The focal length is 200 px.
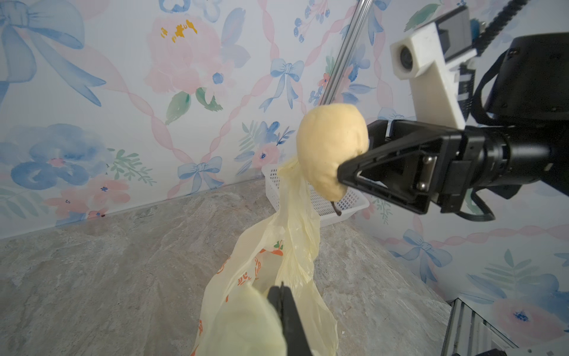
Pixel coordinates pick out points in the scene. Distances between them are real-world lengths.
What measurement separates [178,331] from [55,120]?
1.406ft

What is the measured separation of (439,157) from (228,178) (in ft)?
2.180

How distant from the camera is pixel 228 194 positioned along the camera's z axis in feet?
2.247

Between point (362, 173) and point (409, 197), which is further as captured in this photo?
point (362, 173)

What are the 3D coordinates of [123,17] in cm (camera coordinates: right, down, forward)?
(-28.0, -27.4, 35.6)

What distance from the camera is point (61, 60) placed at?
1.093ft

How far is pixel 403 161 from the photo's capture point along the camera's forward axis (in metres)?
0.182

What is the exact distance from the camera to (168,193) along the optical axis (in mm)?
608

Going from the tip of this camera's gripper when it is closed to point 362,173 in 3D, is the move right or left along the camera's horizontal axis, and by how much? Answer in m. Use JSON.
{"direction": "right", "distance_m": 0.088}

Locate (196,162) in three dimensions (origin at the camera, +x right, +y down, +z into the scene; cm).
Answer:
(-25.9, -5.5, 61.9)

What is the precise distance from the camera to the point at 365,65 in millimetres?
723

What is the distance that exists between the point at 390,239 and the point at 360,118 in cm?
72.0

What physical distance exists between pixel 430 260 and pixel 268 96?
753 mm

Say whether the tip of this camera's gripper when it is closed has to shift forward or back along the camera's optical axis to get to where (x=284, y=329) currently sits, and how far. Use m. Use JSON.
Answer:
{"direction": "back", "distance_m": 0.028}

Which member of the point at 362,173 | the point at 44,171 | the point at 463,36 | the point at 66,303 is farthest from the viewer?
the point at 44,171

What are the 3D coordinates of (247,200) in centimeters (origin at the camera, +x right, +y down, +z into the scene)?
(-11.3, 6.3, 69.3)

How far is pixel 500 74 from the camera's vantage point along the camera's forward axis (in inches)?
6.99

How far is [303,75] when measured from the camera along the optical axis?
704mm

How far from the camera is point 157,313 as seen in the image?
375 millimetres

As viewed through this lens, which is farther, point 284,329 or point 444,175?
point 444,175

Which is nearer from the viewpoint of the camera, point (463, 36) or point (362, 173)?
point (463, 36)

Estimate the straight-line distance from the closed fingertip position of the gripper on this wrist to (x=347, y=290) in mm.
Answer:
531

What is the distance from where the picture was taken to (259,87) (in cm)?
62.1

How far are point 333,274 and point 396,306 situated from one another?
18.5 centimetres

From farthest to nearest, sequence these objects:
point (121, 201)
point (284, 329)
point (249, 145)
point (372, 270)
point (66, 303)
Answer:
point (249, 145) > point (372, 270) > point (121, 201) > point (66, 303) > point (284, 329)

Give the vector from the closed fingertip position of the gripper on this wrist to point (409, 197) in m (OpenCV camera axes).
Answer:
(0.114, -0.037, 0.080)

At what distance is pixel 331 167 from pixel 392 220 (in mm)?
690
